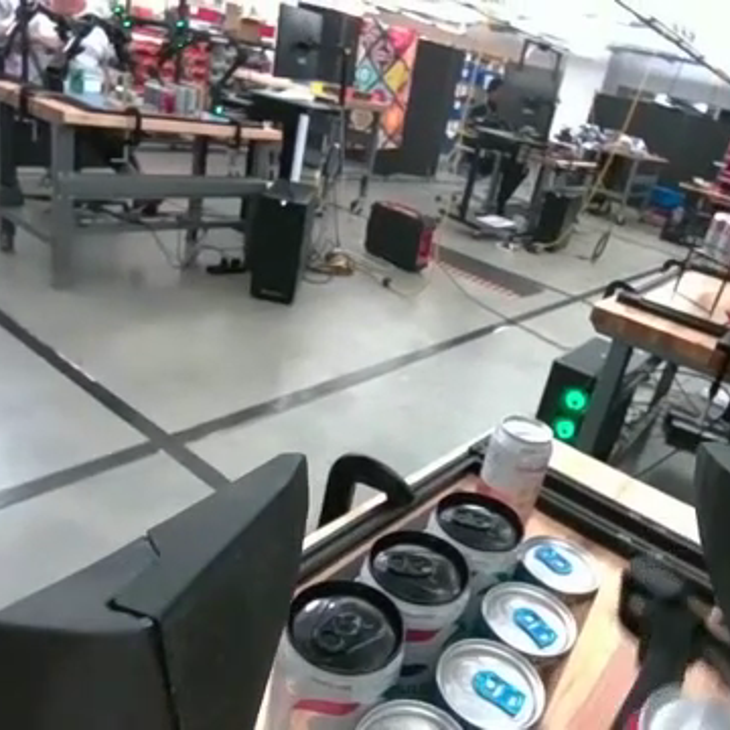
### Camera view: the can located at (489, 680) left or right of the gripper? Tell me briefly.
Should be right.

### What's the along-axis gap between the gripper tips and the can located at (489, 680), in cm? Tell me briefly.
It's 14.6 centimeters.

### wrist view, how much up or down to line the jaws with the can located at (489, 680), in cm? Tell me briefly.
The can located at (489, 680) is 19.0 centimeters down.

